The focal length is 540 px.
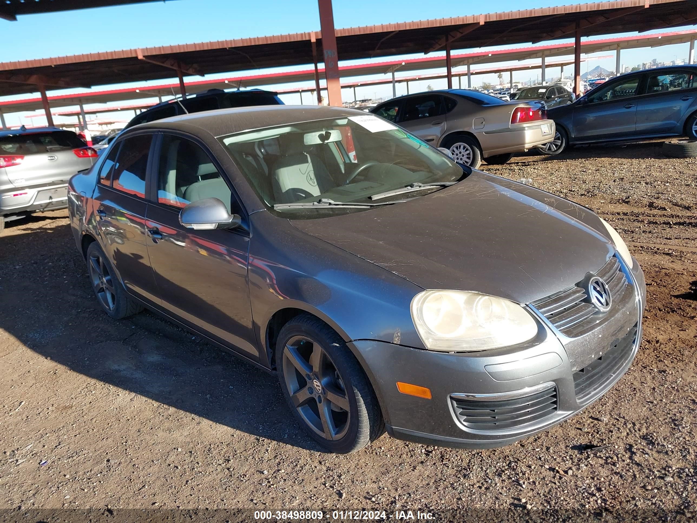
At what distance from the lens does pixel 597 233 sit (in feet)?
9.64

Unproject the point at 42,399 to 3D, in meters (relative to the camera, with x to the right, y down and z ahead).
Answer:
(-2.07, 0.93, 3.66)

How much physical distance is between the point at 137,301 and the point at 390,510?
8.97 ft

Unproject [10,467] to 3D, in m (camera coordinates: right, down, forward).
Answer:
(-1.84, 1.12, 2.96)

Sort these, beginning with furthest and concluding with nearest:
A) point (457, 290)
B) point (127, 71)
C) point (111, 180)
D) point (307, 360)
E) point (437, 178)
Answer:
point (127, 71) → point (111, 180) → point (437, 178) → point (307, 360) → point (457, 290)

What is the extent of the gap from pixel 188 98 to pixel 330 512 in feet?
26.6

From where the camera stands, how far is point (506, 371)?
220 cm

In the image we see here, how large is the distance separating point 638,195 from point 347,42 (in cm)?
1504

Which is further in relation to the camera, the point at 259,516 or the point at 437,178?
the point at 437,178

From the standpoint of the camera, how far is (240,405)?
10.8 feet

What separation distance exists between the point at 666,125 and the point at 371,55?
56.6 feet

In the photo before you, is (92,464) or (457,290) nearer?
(457,290)

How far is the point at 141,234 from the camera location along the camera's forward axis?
3.74 metres

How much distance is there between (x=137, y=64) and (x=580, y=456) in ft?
71.2

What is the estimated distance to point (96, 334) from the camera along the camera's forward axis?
457 cm

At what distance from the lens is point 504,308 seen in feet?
7.47

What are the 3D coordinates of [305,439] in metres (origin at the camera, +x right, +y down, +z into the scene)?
(-0.23, 0.96, 2.93)

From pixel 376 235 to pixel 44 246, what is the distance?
668 cm

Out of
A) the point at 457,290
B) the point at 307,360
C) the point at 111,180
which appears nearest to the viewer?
the point at 457,290

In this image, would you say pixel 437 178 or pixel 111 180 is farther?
pixel 111 180

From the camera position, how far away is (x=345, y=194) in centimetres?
328

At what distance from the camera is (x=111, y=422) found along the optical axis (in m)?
3.29

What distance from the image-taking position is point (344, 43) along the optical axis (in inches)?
783
